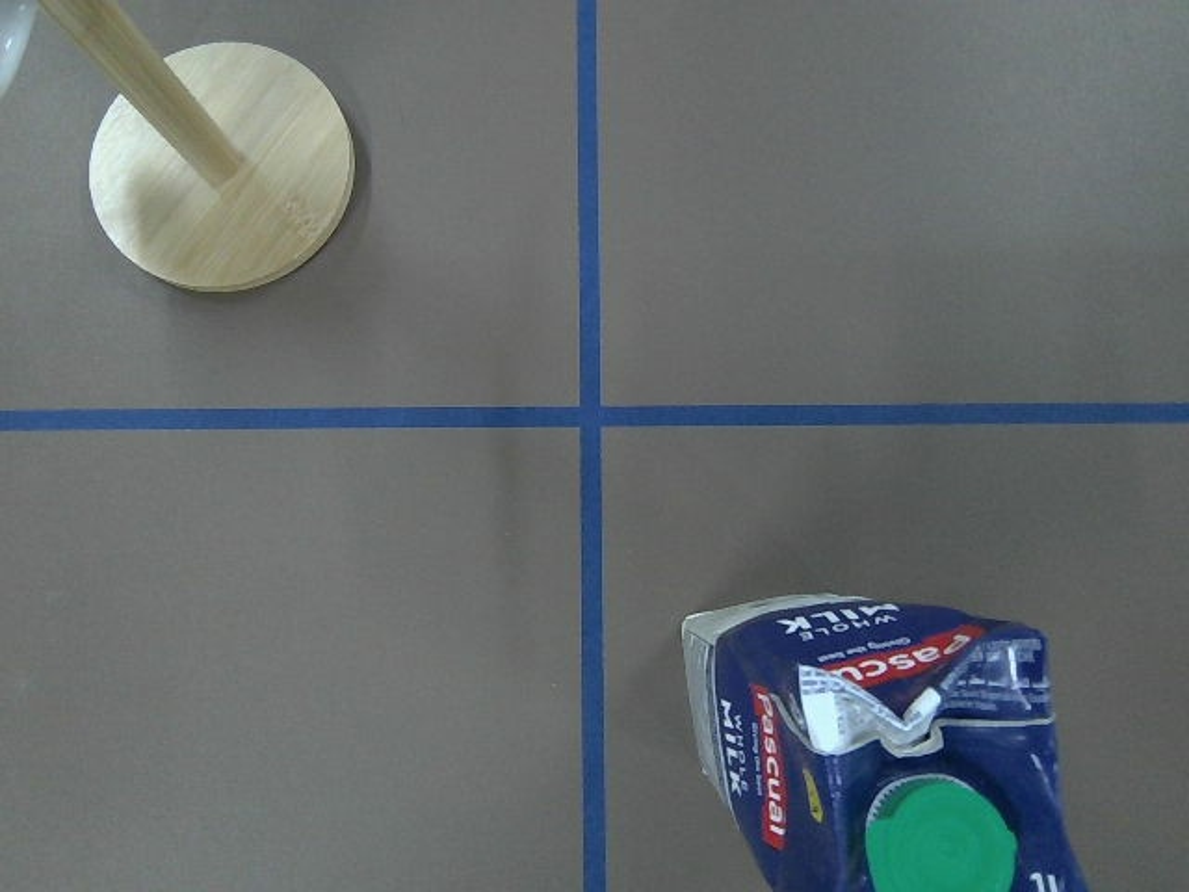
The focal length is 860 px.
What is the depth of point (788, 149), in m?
0.432
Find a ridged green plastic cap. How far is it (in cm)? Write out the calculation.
Location: (939, 837)
Edges: (866, 834), (1011, 834)
Size in pixels = 1011 - 866 = 145 px
True size ≈ 3.3 cm
Depth = focal length · true size / size in pixels = 860 · 3.3 / 145 = 19.6 cm
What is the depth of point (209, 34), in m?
0.442
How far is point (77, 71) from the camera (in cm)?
43.9
